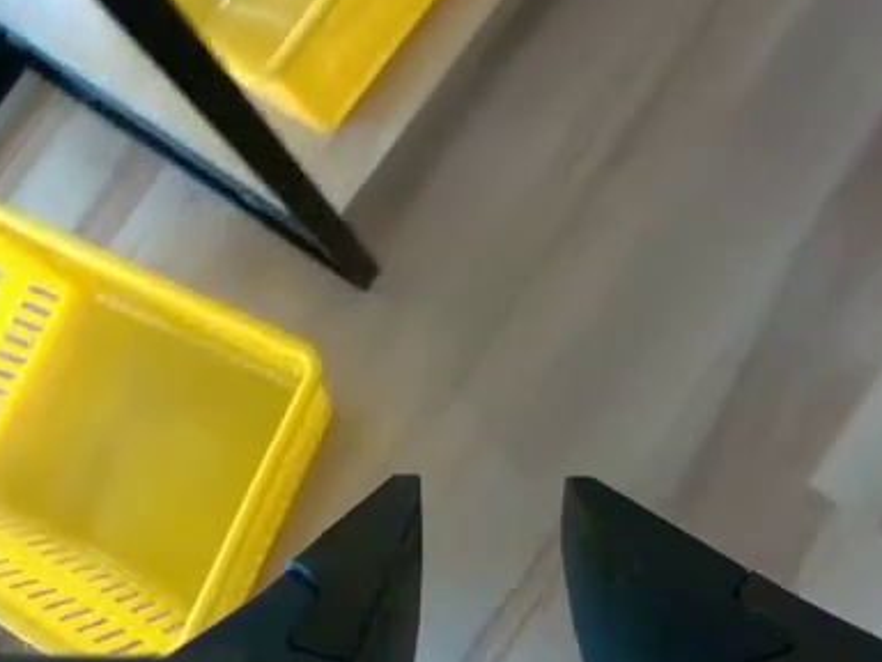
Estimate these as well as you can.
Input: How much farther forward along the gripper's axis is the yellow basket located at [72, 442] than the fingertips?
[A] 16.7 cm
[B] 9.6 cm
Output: [A] 16.7 cm
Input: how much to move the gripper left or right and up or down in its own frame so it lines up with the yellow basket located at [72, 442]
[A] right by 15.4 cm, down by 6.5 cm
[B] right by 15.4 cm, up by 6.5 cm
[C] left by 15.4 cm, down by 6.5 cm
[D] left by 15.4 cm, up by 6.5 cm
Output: [C] left by 15.4 cm, down by 6.5 cm
